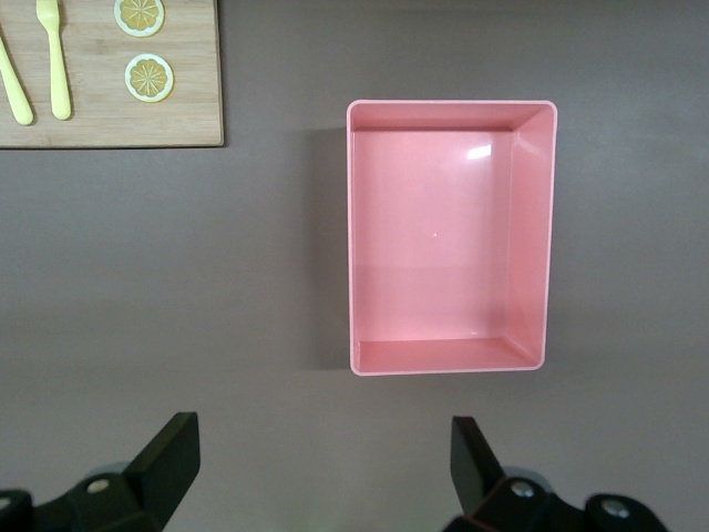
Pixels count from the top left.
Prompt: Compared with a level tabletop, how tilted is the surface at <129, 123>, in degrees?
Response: around 1 degree

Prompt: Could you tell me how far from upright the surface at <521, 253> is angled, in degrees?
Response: around 3 degrees

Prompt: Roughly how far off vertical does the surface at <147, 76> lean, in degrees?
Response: around 90 degrees

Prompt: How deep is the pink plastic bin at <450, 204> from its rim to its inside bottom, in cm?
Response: around 9.6 cm

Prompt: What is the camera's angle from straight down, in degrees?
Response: around 8 degrees

